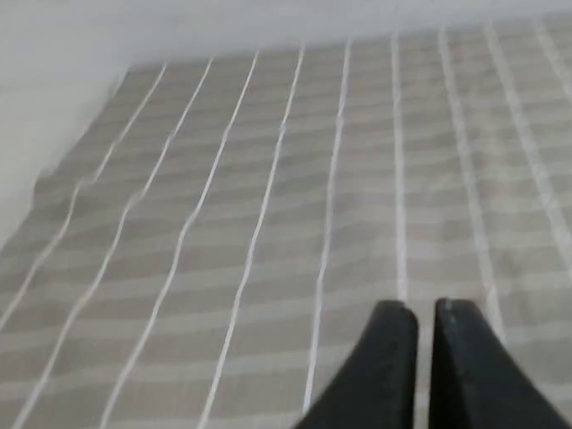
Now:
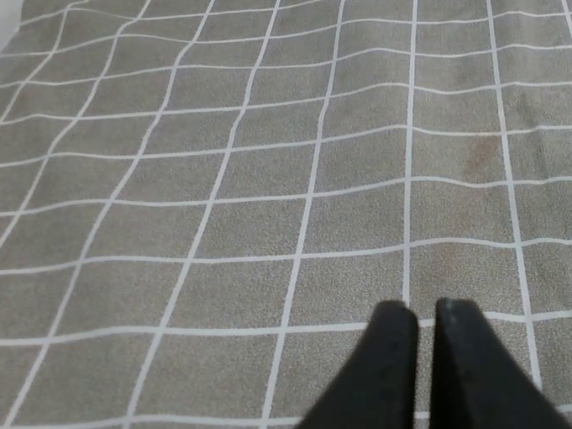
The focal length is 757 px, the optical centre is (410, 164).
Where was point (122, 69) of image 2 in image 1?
[130, 243]
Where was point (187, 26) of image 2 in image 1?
[189, 201]
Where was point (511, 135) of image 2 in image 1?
[498, 285]
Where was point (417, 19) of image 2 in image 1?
[401, 188]
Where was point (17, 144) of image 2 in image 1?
[34, 321]
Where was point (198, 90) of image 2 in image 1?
[203, 259]
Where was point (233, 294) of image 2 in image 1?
out of view
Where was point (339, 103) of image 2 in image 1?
[338, 267]
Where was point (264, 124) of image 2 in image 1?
[267, 288]
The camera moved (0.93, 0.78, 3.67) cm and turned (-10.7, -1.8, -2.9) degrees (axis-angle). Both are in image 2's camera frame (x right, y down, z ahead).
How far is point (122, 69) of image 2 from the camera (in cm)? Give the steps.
Match in image 1: (130, 243)
Lens distortion: small
Without the rotation = (130, 243) rotated by (10.7, 1.8, 2.9) degrees = (157, 88)
Disparity in x = 157 - 122 = 35 px
Pixels from centre = 157 - 410 = -253 px
Depth = (focal length · move right - pixels from centre · move ahead) / disparity = (757 · 0.93 - (-253) · 3.67) / 35 = (704.01 - (-928.51)) / 35 = 1632.52 / 35 = 46.6 cm
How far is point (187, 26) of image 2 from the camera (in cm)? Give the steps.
Match in image 1: (189, 201)
Lens distortion: small
Without the rotation = (189, 201) rotated by (10.7, 1.8, 2.9) degrees = (215, 49)
Disparity in x = 215 - 187 = 28 px
Pixels from centre = 215 - 410 = -195 px
Depth = (focal length · move right - pixels from centre · move ahead) / disparity = (757 · 0.93 - (-195) · 3.67) / 28 = (704.01 - (-715.65)) / 28 = 1419.66 / 28 = 50.7 cm
